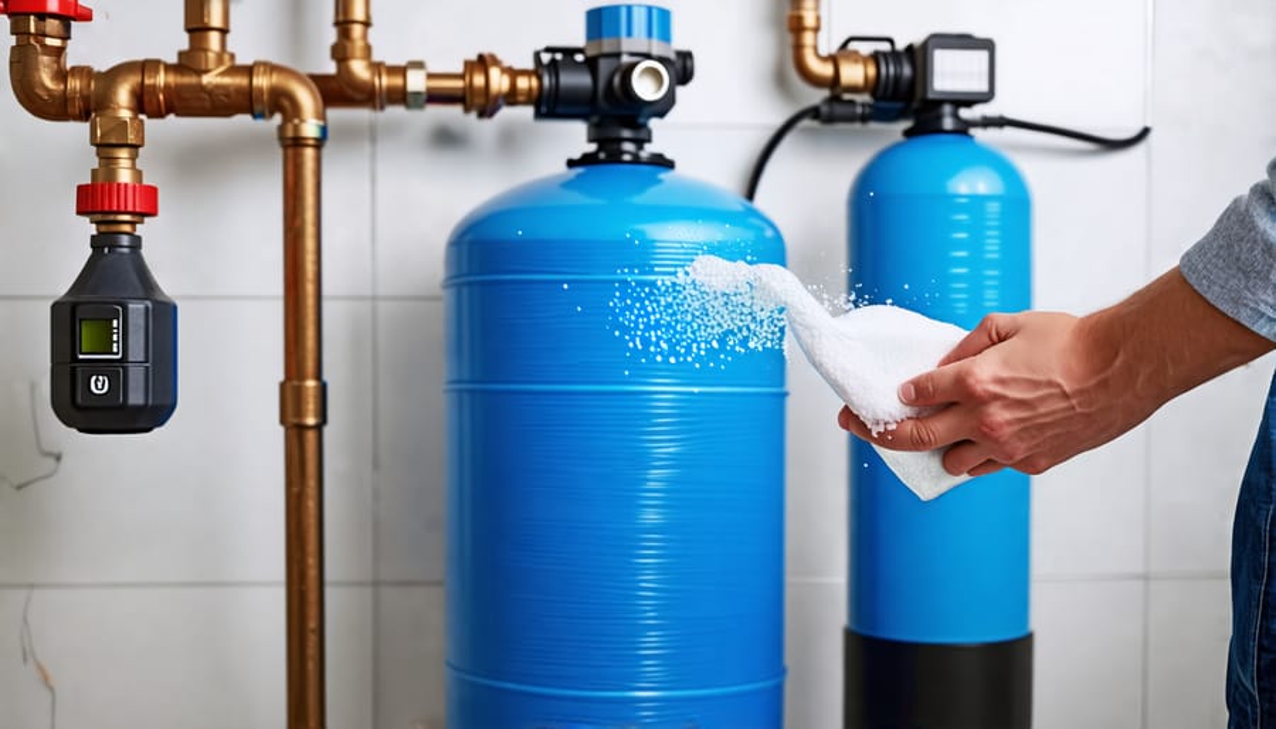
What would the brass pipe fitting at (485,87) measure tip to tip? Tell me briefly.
0.10m or so.
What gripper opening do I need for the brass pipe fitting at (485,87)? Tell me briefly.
roughly 0.06m
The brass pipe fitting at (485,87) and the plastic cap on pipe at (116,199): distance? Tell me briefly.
It's about 0.34m.
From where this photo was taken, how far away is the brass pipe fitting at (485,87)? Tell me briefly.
Roughly 1.83m from the viewpoint.
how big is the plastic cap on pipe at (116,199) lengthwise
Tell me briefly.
It's 0.07m long.
